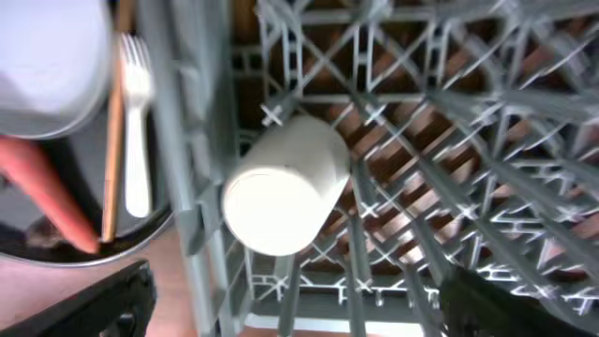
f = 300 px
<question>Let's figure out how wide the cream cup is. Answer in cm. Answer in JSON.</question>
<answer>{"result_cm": 5.8}</answer>
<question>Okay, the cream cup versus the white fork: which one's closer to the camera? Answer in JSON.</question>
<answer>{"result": "cream cup"}</answer>
